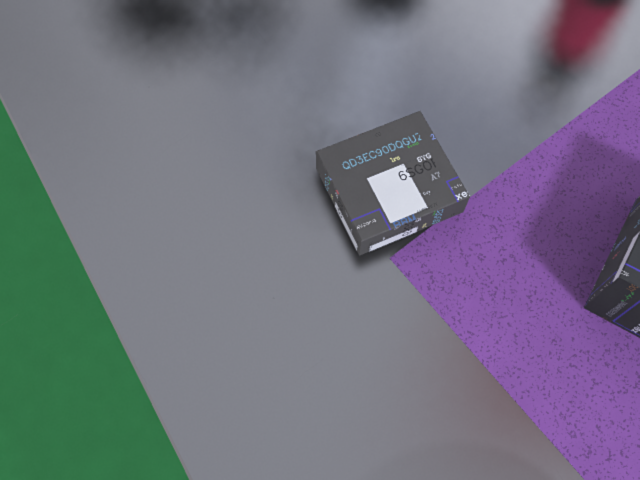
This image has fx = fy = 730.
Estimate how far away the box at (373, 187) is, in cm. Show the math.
Actual size ≈ 8.4 cm
Endpoints: (334, 204), (446, 158)
Size in pixels = √((446 − 334)² + (204 − 158)²) = 121 px
Distance = focal length × actual size / size in pixels = 730 × 8.4 / 121 = 50.7 cm
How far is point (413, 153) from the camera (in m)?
0.514
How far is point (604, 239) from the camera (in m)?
0.518
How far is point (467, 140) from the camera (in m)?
0.549
